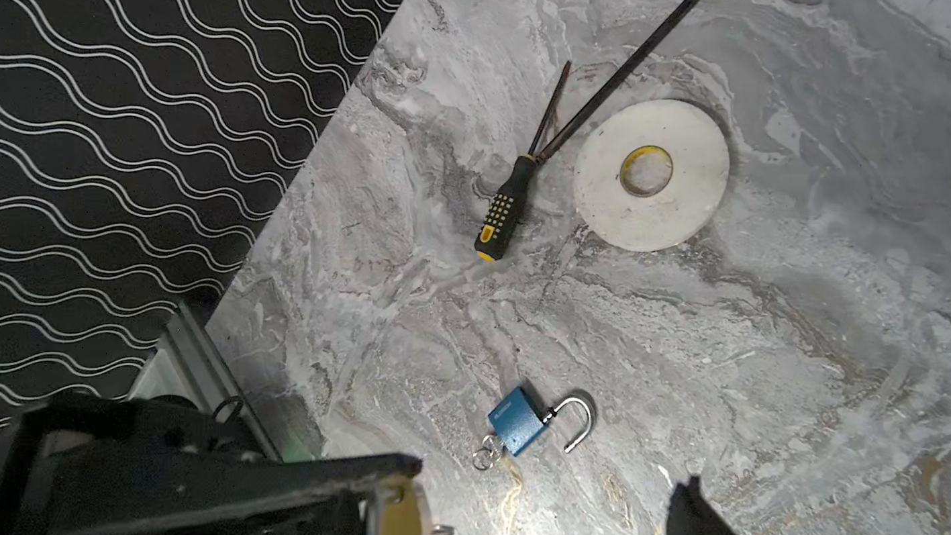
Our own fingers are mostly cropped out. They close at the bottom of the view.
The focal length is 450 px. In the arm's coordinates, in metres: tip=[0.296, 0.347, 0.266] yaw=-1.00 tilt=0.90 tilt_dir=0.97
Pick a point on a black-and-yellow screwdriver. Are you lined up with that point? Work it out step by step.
Black-and-yellow screwdriver: at (506, 209)
Going straight down, the gripper lands at: (669, 454)
Offset right in the image ≈ -0.110 m
Offset up in the image ≈ 0.184 m
Image right, in the arm's axes = (cos(yaw), sin(yaw)) = (cos(-1.00), sin(-1.00)) = (0.540, -0.841)
Image up, in the arm's axes = (-sin(yaw), cos(yaw)) = (0.841, 0.540)
Move = offset right · image right + offset up · image up = -0.110 · (0.540, -0.841) + 0.184 · (0.841, 0.540) = (0.095, 0.192) m
New position = tip + move = (0.296, 0.347) + (0.095, 0.192) = (0.391, 0.539) m
Length of the move = √(0.095² + 0.192²) = 0.214 m
Lined up (within 0.02 m)? 0.214 ≥ 0.02, so no
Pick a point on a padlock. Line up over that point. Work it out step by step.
Padlock: at (515, 421)
Going straight down, the gripper lands at: (669, 454)
Offset right in the image ≈ -0.110 m
Offset up in the image ≈ 0.021 m
Image right, in the arm's axes = (cos(yaw), sin(yaw)) = (cos(-1.00), sin(-1.00)) = (0.540, -0.841)
Image up, in the arm's axes = (-sin(yaw), cos(yaw)) = (0.841, 0.540)
Move = offset right · image right + offset up · image up = -0.110 · (0.540, -0.841) + 0.021 · (0.841, 0.540) = (-0.042, 0.104) m
New position = tip + move = (0.296, 0.347) + (-0.042, 0.104) = (0.254, 0.451) m
Length of the move = √((-0.042)² + 0.104²) = 0.112 m
Lined up to begin with (within 0.02 m)? 0.112 ≥ 0.02, so no
